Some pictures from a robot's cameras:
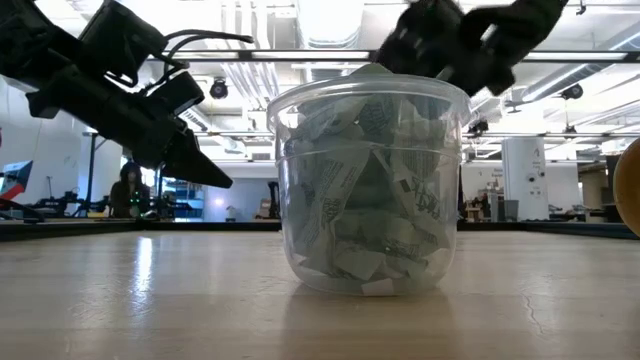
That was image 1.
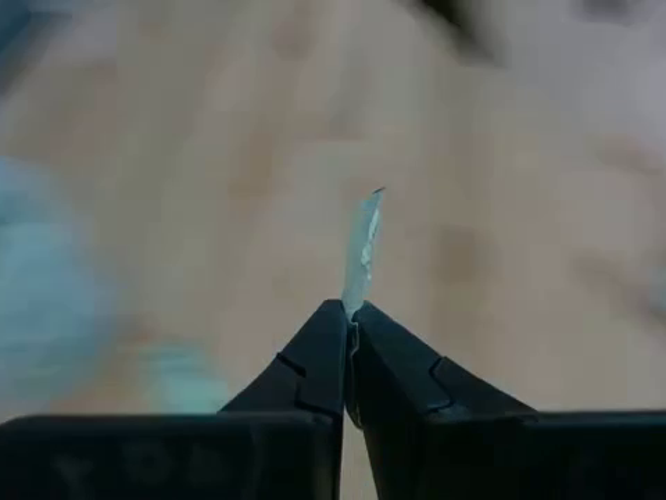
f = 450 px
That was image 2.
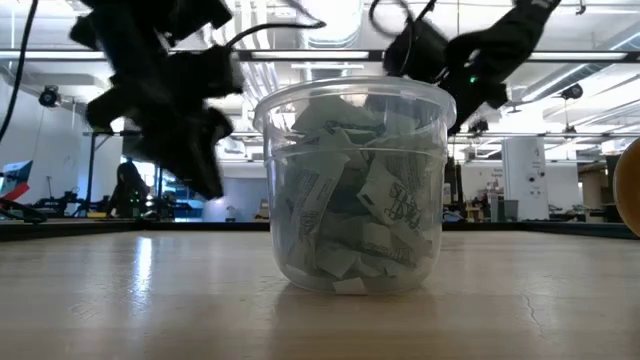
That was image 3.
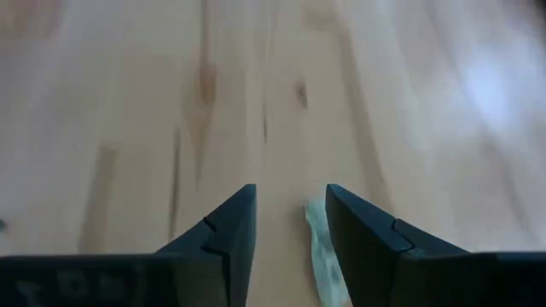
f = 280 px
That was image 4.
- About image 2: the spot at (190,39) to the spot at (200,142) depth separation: 0.072 m
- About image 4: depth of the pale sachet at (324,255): 0.155 m
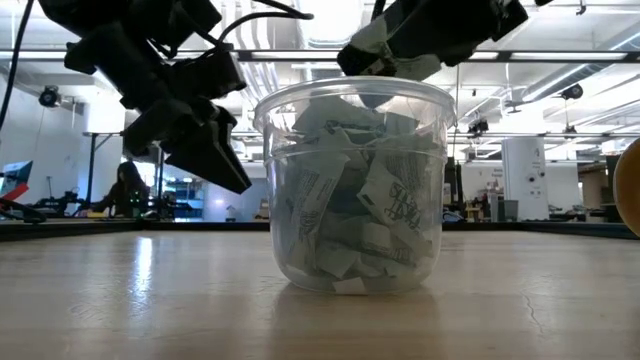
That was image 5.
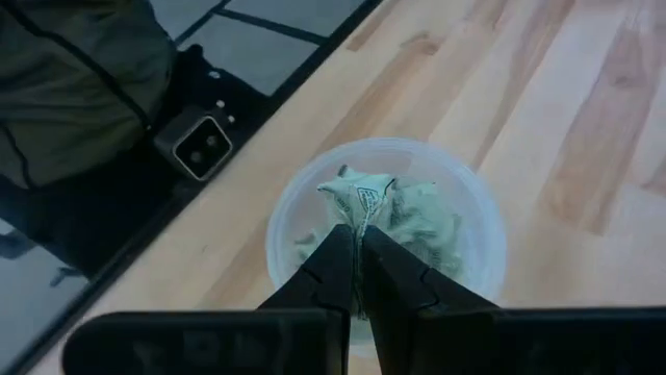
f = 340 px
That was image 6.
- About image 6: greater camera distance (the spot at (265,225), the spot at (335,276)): The spot at (265,225)
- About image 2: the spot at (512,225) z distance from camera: 0.243 m
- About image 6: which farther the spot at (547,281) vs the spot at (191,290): The spot at (191,290)
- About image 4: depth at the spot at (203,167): 0.168 m
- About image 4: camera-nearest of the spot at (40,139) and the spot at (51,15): The spot at (40,139)
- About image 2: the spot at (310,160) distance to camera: 0.284 m
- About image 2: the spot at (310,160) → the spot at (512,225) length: 0.124 m
